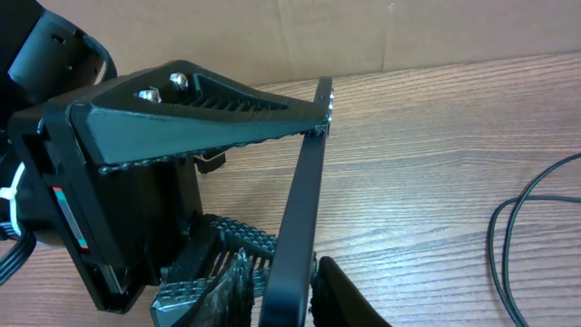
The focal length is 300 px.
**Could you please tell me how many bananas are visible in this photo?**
No bananas

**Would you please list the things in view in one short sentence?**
There is a black robotic gripper, a long dark object, black cables and a wood-grained surface.

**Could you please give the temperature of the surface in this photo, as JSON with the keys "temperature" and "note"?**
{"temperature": null, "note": "The temperature can't be told from the photo."}

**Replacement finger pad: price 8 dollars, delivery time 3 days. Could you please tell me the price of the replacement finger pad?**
The replacement finger pad costs 8 dollars.

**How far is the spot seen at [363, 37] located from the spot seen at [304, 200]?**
approx 400 mm

